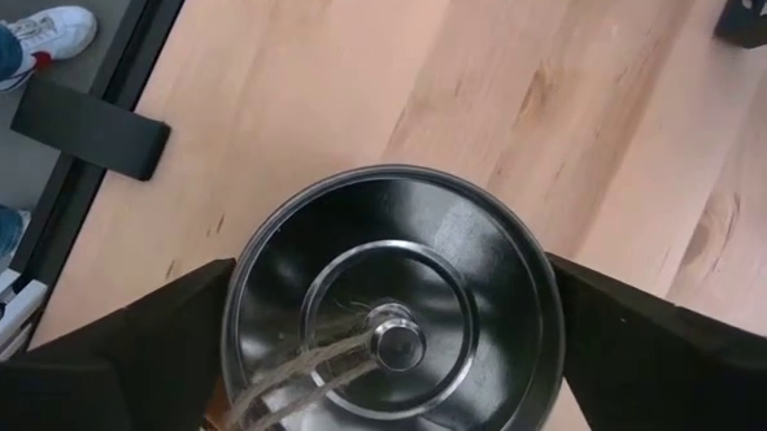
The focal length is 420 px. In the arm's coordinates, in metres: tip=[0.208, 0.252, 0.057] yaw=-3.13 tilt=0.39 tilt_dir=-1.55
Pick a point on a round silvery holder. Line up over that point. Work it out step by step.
Round silvery holder: pixel (391, 303)
Spot straight below the gripper: (387, 272)
Offset right in the picture ≈ -0.001 m
Offset up in the picture ≈ -0.005 m
Picture right, in the arm's axes = (cos(yaw), sin(yaw)) = (cos(-3.13), sin(-3.13)) = (-1.000, -0.012)
Picture up, in the arm's axes = (-sin(yaw), cos(yaw)) = (0.012, -1.000)
Move = offset right × picture right + offset up × picture up = -0.001 × (-1.000, -0.012) + (-0.005) × (0.012, -1.000) = (0.001, 0.005) m
New position = tip + move = (0.208, 0.252) + (0.001, 0.005) = (0.209, 0.257) m
Distance to move = √(0.001² + 0.005²) = 0.005 m
Lined up already (within 0.02 m)? 0.005 < 0.02, so yes
